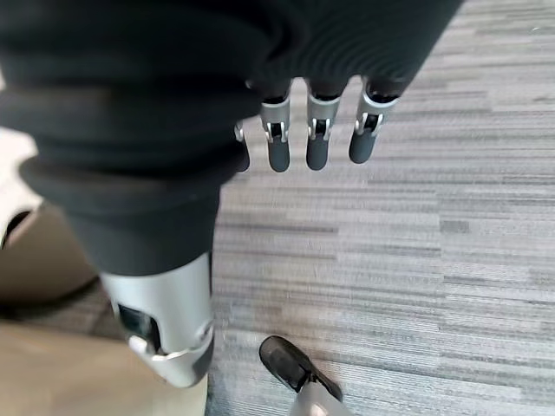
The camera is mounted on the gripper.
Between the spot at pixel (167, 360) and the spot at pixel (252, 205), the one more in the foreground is the spot at pixel (167, 360).
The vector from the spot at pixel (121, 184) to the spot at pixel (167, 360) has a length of 6.5 cm.
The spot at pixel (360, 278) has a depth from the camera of 59.3 cm.
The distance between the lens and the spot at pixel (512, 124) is 66.0 cm.
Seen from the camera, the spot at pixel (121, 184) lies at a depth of 5.3 cm.
